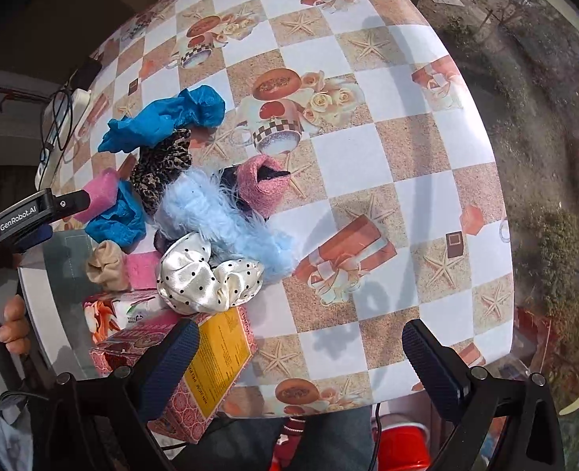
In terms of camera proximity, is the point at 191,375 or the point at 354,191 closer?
the point at 191,375

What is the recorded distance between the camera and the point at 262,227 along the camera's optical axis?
0.20 meters

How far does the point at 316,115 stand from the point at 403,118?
0.288ft

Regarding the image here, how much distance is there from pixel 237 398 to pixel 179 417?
0.590ft

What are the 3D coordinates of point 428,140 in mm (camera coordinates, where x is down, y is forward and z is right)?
(-97, 204, 137)

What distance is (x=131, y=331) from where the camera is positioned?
163 millimetres

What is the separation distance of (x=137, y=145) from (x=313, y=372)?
31.6cm

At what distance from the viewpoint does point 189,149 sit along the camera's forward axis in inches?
9.93

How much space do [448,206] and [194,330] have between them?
239mm

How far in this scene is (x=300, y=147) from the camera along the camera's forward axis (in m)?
0.23

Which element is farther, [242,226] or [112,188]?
[112,188]

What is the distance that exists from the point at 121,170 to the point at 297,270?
0.28m

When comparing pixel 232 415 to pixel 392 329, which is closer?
pixel 392 329

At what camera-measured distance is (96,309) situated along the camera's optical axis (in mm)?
230

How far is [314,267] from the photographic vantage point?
9.39 inches

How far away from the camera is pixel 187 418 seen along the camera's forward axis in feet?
0.39

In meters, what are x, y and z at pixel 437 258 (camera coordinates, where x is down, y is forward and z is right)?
(0.021, 0.212, 0.148)

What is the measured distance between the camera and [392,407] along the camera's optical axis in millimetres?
779

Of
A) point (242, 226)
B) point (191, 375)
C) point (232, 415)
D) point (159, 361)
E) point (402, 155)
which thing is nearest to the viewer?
point (159, 361)

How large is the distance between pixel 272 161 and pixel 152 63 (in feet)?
0.89

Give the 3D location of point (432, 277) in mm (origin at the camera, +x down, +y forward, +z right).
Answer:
(41, 214, 144)

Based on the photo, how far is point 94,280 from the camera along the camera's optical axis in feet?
0.68

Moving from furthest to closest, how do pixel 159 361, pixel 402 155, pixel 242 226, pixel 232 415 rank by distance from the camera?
1. pixel 232 415
2. pixel 402 155
3. pixel 242 226
4. pixel 159 361
